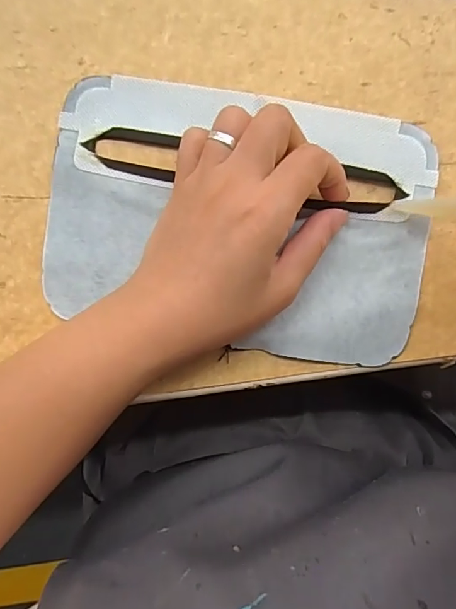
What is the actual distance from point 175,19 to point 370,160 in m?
0.125

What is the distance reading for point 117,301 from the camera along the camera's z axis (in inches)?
8.47

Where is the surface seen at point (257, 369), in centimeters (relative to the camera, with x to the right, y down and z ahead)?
(1.6, 3.5, 24.8)

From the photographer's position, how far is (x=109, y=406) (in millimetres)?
210

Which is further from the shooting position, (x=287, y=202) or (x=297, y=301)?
(x=297, y=301)

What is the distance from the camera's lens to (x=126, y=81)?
23.7cm

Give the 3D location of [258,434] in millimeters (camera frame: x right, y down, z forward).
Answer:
(22, 92, 326)

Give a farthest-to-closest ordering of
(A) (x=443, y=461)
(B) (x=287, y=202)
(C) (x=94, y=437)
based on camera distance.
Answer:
(A) (x=443, y=461) → (C) (x=94, y=437) → (B) (x=287, y=202)

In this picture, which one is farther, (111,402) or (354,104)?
(354,104)

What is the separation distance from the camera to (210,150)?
0.212 meters

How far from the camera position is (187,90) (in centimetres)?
23.7

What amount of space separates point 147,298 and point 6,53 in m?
0.152

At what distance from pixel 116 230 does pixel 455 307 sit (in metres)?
0.187

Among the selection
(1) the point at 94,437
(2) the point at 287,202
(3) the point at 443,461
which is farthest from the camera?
(3) the point at 443,461

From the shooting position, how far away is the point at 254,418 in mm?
326

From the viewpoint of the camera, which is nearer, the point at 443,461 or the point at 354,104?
the point at 354,104

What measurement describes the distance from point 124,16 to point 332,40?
108 mm

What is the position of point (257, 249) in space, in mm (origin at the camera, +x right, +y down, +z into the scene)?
(12, -23, 195)

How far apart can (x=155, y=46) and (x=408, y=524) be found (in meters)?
0.260

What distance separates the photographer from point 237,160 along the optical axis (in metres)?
0.204

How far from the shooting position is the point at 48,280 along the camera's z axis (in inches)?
9.67

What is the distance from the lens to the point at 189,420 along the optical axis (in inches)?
13.19

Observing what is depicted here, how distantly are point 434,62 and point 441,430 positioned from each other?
0.276 metres
